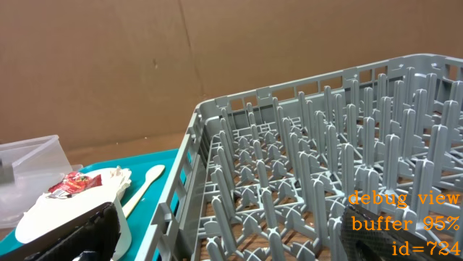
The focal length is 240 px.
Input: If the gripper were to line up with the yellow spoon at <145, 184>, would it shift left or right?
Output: Left
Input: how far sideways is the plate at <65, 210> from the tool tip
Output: 0.283 meters left
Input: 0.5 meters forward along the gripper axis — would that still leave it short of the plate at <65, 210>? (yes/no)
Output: No
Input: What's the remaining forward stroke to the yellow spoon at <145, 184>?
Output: 0.293 meters
